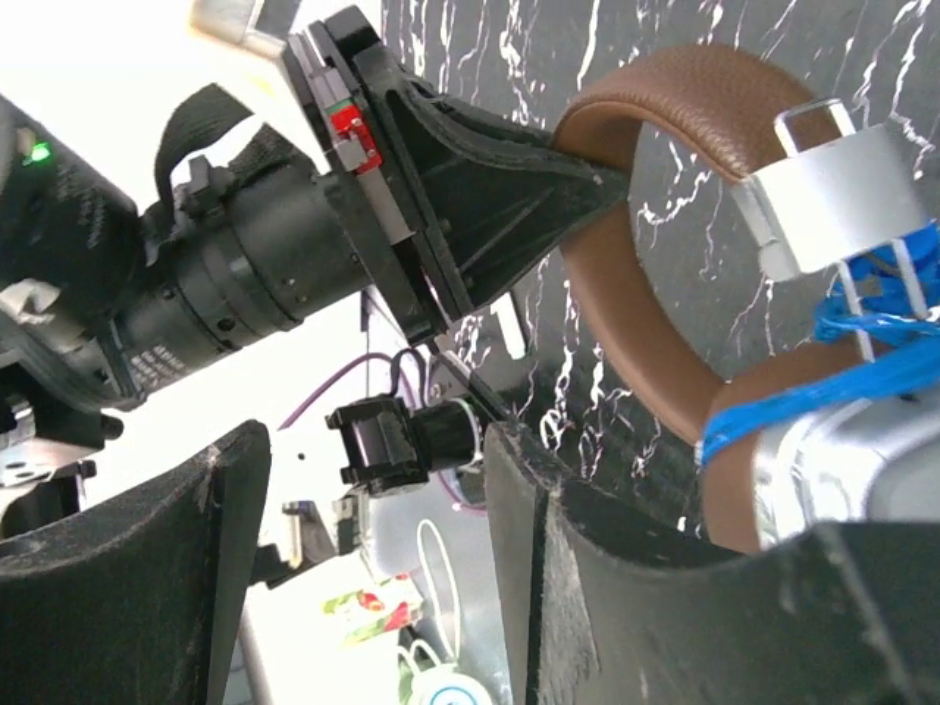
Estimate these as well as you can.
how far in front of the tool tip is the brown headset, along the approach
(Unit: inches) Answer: Around 2.7 in forward.
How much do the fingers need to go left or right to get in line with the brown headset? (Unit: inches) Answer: Probably 3.2 in right.
